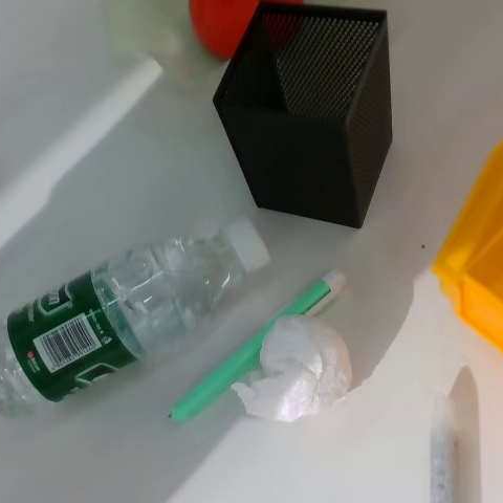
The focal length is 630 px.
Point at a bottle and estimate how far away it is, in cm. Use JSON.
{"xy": [122, 313], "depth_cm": 34.9}
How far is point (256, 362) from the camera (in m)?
0.362
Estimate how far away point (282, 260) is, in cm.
39.8
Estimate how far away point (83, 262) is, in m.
0.437
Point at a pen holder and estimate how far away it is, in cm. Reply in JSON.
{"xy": [304, 93], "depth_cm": 40.2}
